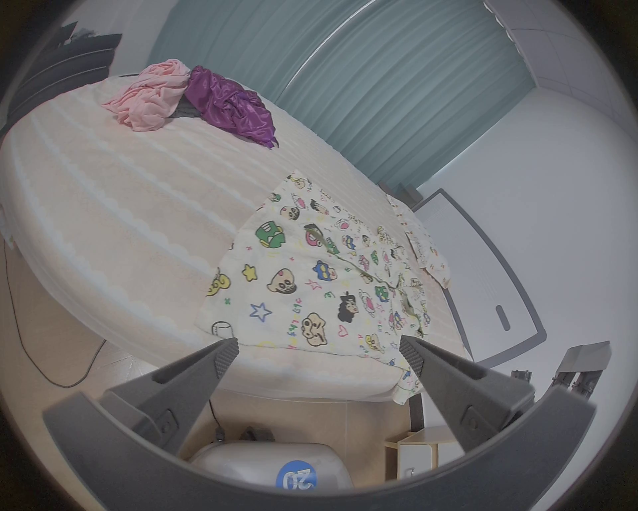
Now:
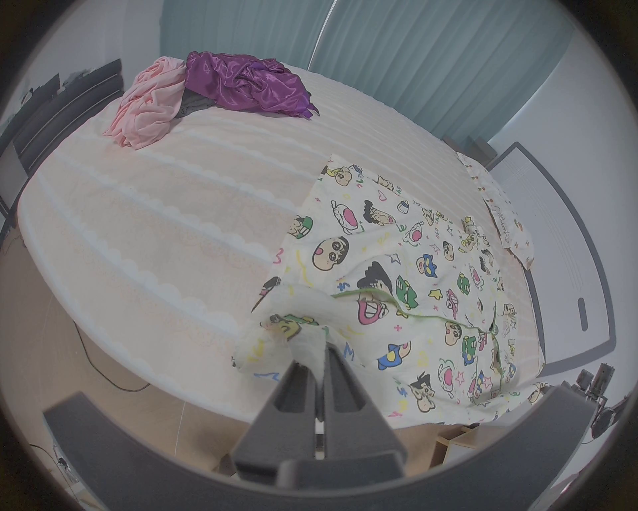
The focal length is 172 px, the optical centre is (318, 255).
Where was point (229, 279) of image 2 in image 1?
[206, 238]
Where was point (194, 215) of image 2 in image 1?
[183, 193]
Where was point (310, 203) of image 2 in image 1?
[266, 206]
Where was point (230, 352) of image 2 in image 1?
[203, 285]
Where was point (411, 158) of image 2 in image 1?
[344, 192]
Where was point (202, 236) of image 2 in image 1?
[188, 207]
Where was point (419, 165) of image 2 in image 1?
[350, 198]
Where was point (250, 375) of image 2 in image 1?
[216, 305]
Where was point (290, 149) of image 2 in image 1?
[254, 168]
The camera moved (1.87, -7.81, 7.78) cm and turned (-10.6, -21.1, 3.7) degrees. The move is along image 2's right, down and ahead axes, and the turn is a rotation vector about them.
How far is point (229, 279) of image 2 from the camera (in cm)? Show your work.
Same point in image 1: (206, 238)
Lens distortion: too large to triangulate
Estimated depth ≈ 15.3 cm
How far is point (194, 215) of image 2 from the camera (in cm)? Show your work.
Same point in image 1: (183, 193)
Lens distortion: too large to triangulate
Estimated depth ≈ 16.8 cm
